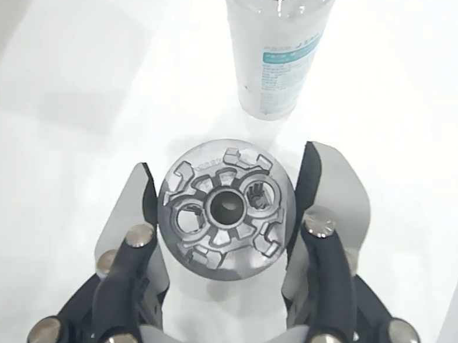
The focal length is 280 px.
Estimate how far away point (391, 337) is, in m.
0.066
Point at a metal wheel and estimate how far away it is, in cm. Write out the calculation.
Pixel: (225, 207)
Endpoints: (226, 139), (226, 280)
Apparent size = 280 − 139 = 141 px
True size ≈ 5.3 cm
Depth = focal length × true size / apparent size = 280 × 5.3 / 141 = 10.5 cm
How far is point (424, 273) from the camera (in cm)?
15.5
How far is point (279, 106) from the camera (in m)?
0.156
